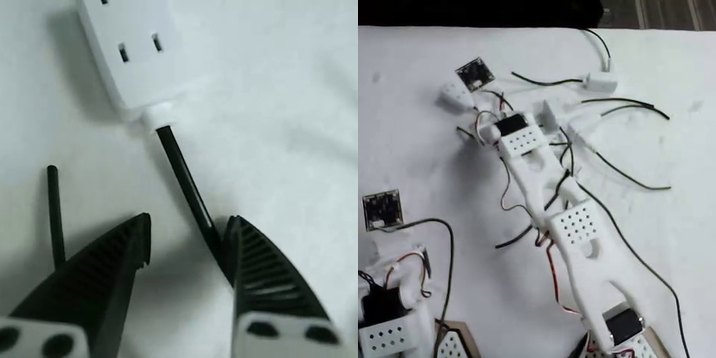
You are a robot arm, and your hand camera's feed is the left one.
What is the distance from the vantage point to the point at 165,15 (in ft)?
0.445

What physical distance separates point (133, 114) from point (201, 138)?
31mm

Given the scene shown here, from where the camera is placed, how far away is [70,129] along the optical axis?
14.2 centimetres

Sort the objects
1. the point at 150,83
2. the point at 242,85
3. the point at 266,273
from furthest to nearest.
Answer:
the point at 242,85, the point at 150,83, the point at 266,273

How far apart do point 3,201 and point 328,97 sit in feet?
0.480

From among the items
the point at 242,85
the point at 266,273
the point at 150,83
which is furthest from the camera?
the point at 242,85

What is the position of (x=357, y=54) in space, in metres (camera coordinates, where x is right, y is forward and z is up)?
(0.081, 0.157, 0.056)

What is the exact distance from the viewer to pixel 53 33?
0.147 metres

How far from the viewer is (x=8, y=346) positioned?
7.1 centimetres

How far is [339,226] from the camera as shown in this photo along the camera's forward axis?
0.484ft

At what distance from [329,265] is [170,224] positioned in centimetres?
6.8

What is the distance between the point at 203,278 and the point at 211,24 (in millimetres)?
112

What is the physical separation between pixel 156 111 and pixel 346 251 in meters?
0.098

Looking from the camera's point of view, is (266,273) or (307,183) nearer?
(266,273)

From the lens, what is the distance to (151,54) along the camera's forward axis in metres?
0.131

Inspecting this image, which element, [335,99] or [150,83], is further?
[335,99]

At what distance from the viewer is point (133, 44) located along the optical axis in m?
0.131

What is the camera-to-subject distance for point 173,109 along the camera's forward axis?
14.5 centimetres

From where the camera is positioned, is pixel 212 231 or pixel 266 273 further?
pixel 212 231

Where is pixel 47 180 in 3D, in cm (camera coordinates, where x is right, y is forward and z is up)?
(-5.3, 13.6, -0.1)

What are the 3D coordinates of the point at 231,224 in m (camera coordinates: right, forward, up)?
(0.020, 0.129, -0.017)

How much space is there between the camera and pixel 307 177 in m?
0.149
